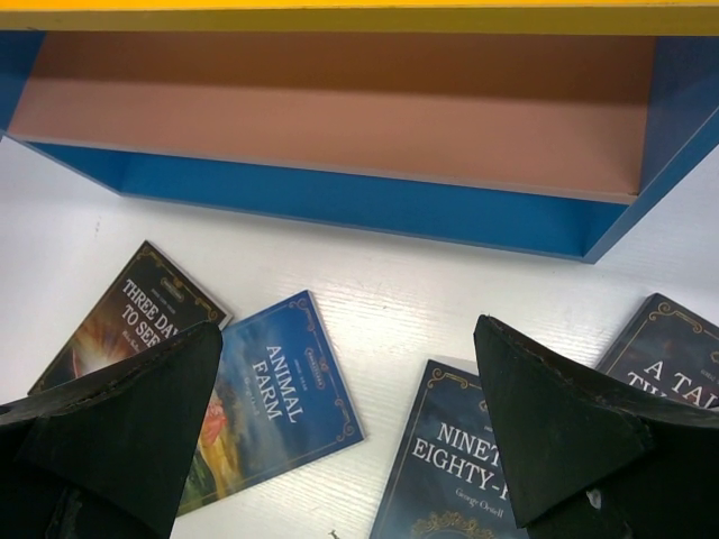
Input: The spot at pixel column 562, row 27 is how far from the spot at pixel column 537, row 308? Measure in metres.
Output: 0.266
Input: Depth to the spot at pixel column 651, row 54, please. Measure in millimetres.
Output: 256
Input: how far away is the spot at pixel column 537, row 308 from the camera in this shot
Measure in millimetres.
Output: 373
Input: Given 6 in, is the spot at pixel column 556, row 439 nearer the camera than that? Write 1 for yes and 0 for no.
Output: 1
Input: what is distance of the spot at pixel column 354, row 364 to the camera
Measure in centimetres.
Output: 39.9
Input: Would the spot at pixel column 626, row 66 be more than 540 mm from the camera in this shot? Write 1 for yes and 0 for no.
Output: 0
